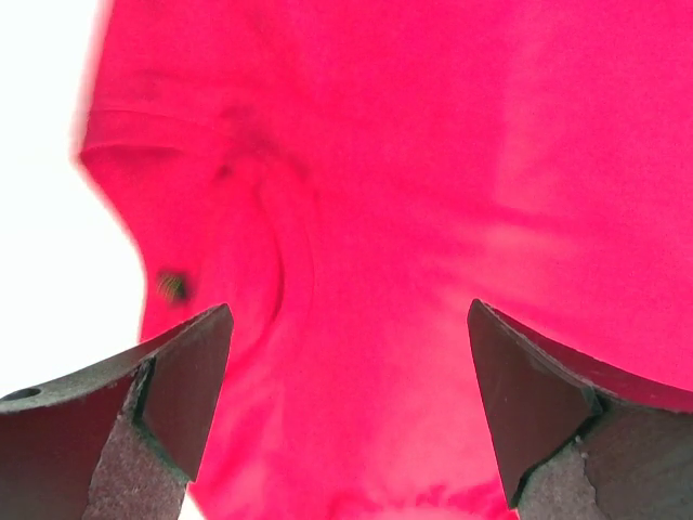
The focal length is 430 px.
**Question:** Along the viewing direction, how far away is pixel (12, 373)?
A) 23 cm
B) 8 cm
C) 14 cm
D) 39 cm
**Answer:** A)

**Question:** does pixel (381, 386) sit closer to the lens than pixel (313, 148) does
A) Yes
B) No
**Answer:** B)

**Question:** For this image, determine the depth of pixel (479, 64).
A) 24 cm
B) 14 cm
**Answer:** A)

**Question:** Estimate depth: pixel (646, 198).
A) 14 cm
B) 28 cm
**Answer:** B)

**Question:** Tell me the distance from the viewpoint to pixel (46, 287).
A) 22 cm
B) 16 cm
**Answer:** A)

**Question:** How far off is pixel (407, 453) from whoever took this picture?
A) 61 cm
B) 29 cm
**Answer:** B)

**Question:** how far between pixel (46, 287) and pixel (381, 386)
A) 12 cm
B) 20 cm
C) 33 cm
**Answer:** B)

